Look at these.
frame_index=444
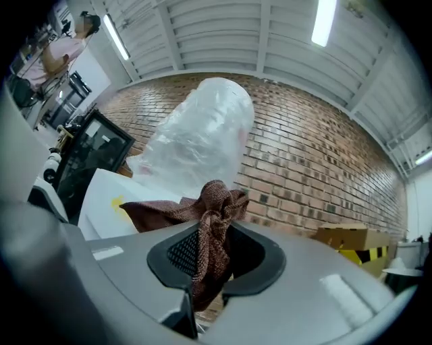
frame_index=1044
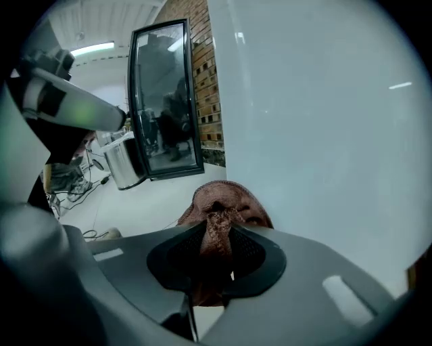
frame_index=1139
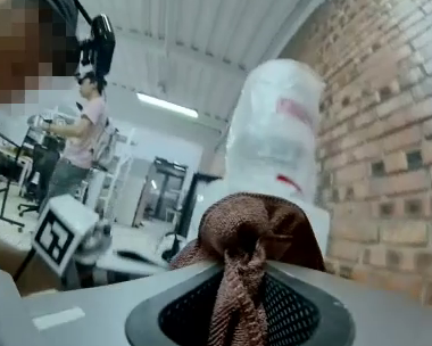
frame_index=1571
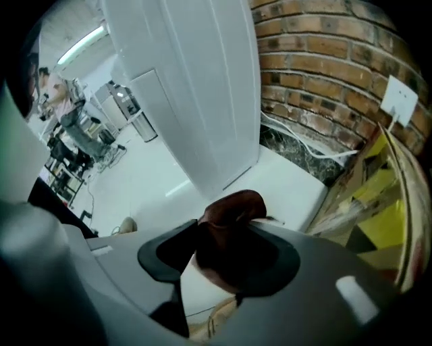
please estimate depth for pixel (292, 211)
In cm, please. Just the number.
28.8
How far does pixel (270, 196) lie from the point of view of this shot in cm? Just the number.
34.4
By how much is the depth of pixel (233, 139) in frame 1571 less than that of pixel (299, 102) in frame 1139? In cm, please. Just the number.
14.1
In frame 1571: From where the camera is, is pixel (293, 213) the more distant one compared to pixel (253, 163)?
no
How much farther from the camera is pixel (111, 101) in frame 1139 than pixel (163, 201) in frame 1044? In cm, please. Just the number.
328.6
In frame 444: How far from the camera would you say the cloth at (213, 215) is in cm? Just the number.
9.9
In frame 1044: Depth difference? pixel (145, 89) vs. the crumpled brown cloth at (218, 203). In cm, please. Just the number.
30.3
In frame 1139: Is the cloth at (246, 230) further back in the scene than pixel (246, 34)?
no
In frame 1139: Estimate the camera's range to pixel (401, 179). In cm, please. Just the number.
28.4
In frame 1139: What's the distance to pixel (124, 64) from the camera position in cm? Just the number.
274.9
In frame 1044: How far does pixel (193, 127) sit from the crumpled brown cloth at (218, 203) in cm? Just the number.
51.2
